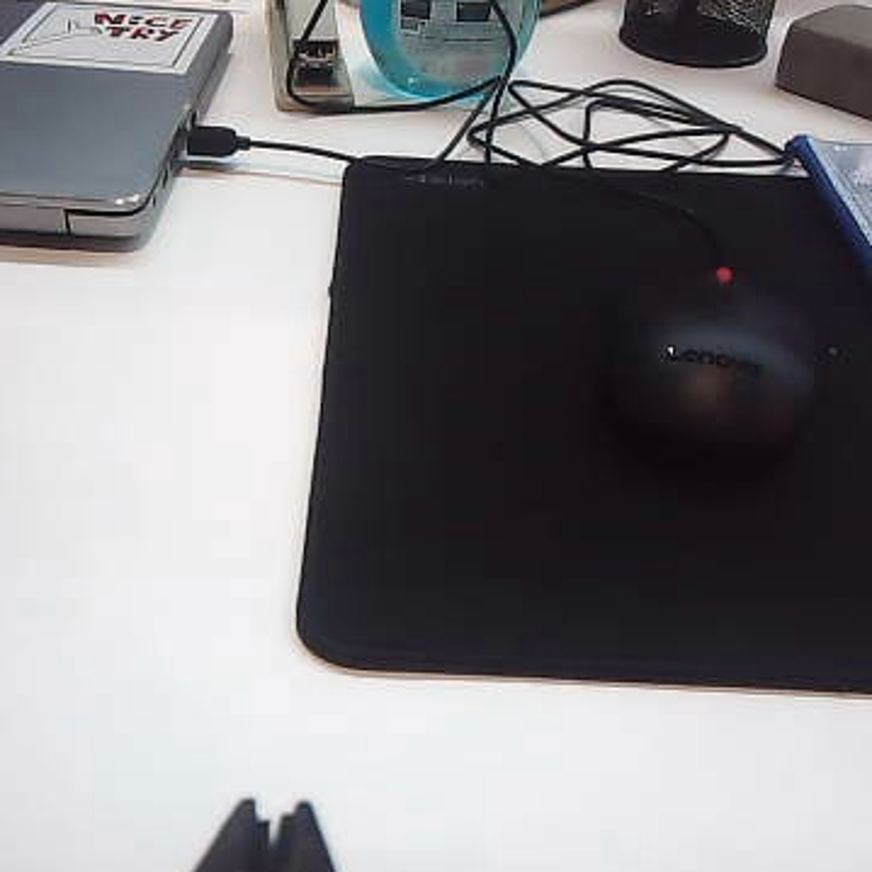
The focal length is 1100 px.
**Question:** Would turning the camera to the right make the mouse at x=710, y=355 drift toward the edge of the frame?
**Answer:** no

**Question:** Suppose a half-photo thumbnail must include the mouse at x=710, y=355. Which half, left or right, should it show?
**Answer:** right

